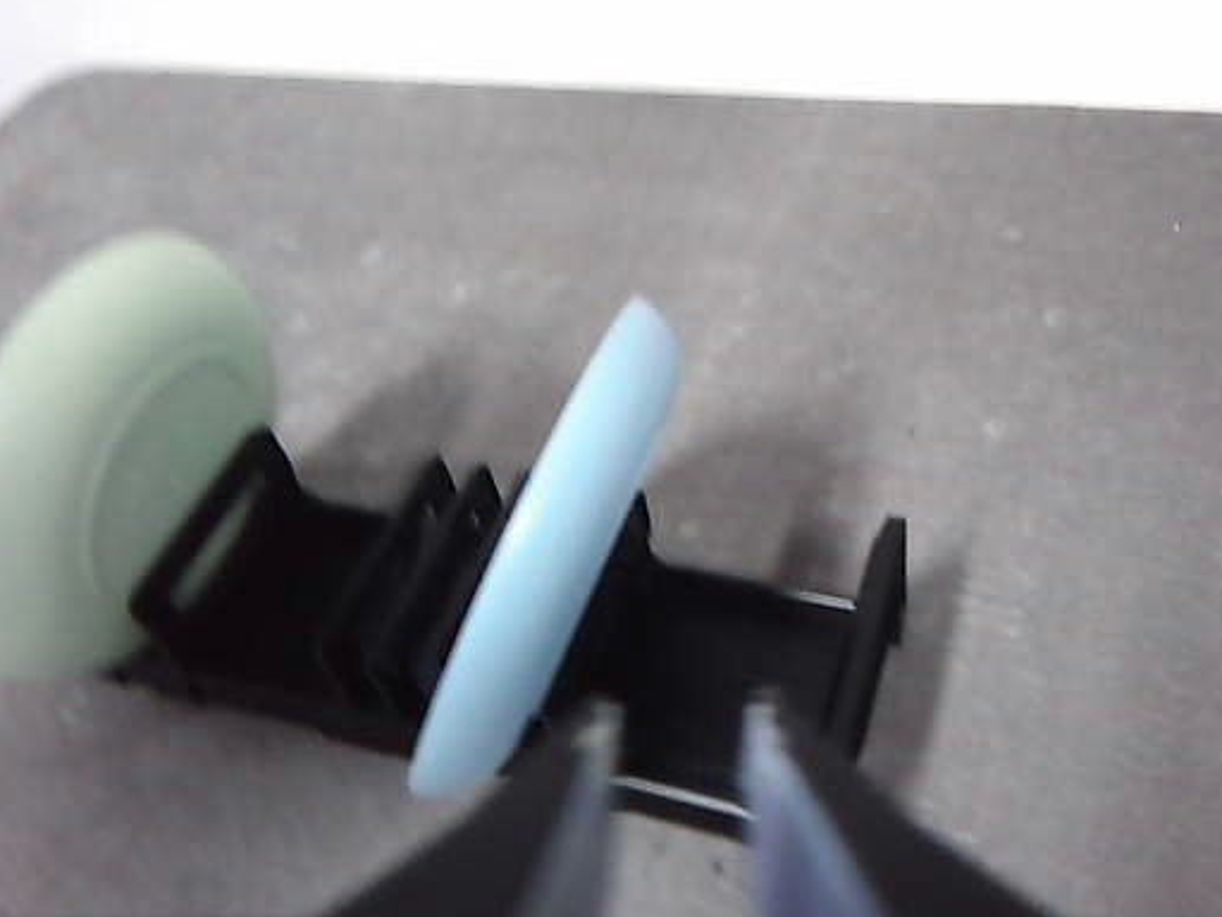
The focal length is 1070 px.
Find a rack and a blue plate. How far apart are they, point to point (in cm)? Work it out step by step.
Rack: pixel (788, 638), depth ≈ 47.3 cm
Blue plate: pixel (547, 569), depth ≈ 31.3 cm
Difference in the image plane ≈ 9.4 cm
Depth difference = 47.3 − 31.3 = 16.0 cm
Total distance = √(difference in the image plane² + depth difference²) = √(9.4² + 16.0²) = 18.6 cm
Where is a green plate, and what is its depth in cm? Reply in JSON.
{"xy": [94, 481], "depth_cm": 40.6}
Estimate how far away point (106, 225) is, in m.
0.763
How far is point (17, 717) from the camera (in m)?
0.516
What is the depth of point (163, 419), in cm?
43.5
